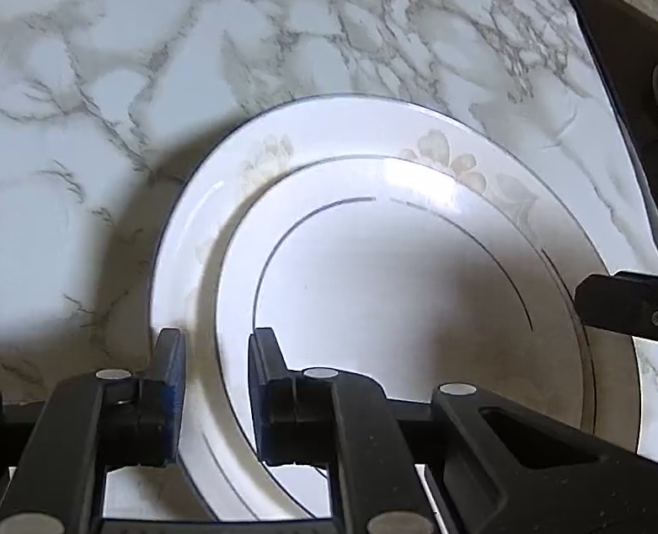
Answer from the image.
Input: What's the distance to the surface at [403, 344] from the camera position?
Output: 22.7 centimeters
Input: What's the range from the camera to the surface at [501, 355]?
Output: 23.7 centimeters
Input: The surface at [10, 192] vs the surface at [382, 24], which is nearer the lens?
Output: The surface at [10, 192]
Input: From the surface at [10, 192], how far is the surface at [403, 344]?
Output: 15.5 centimeters
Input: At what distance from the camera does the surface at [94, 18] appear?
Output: 26.7 centimeters
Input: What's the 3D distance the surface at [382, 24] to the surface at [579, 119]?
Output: 15.3 centimeters
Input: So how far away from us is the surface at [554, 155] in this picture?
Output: 36.4 centimeters
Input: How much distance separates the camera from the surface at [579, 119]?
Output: 39.9 centimeters
